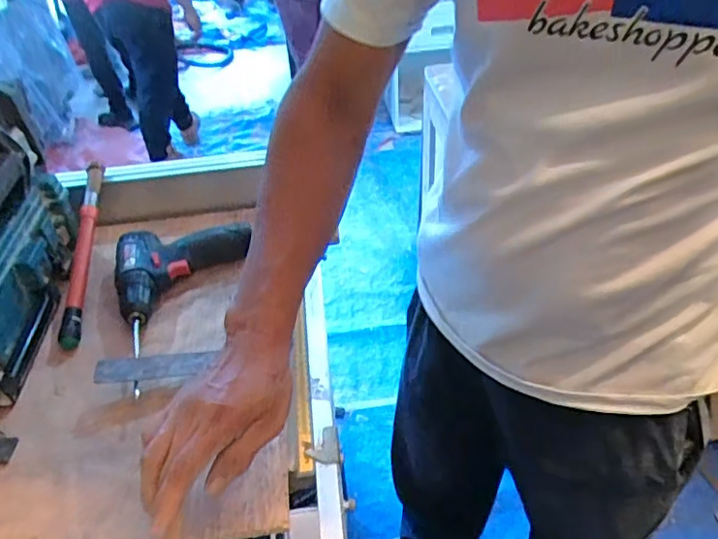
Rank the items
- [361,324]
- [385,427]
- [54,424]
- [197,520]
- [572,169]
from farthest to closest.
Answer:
[361,324] → [385,427] → [54,424] → [197,520] → [572,169]

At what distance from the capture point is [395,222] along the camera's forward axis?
89.32 inches

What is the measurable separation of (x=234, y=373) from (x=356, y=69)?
0.986 ft

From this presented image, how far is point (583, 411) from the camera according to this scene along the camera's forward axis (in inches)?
22.93

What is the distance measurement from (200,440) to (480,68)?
0.375m

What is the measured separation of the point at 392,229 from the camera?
2.232 m

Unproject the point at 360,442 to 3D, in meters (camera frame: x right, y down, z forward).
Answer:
(0.005, 0.473, 1.514)

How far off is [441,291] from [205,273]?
334 millimetres

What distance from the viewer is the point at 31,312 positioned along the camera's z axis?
0.709m

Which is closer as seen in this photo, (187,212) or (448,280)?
(448,280)

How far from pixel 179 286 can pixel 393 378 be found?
102.8 centimetres

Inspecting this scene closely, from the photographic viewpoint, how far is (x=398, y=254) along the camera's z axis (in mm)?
2102

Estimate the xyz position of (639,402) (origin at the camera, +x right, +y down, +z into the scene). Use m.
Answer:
(0.282, 0.134, 0.558)

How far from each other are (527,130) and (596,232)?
0.101 metres

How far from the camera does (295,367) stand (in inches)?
25.92

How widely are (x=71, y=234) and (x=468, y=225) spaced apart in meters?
0.613

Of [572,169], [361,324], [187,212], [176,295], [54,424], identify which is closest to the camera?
[572,169]

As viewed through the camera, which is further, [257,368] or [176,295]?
[176,295]

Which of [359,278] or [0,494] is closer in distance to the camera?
[0,494]

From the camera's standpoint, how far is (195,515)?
492mm

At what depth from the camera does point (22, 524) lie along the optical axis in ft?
1.694

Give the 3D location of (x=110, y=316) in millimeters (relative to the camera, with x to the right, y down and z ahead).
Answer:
(-321, 61, 715)

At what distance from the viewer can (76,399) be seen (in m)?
0.630
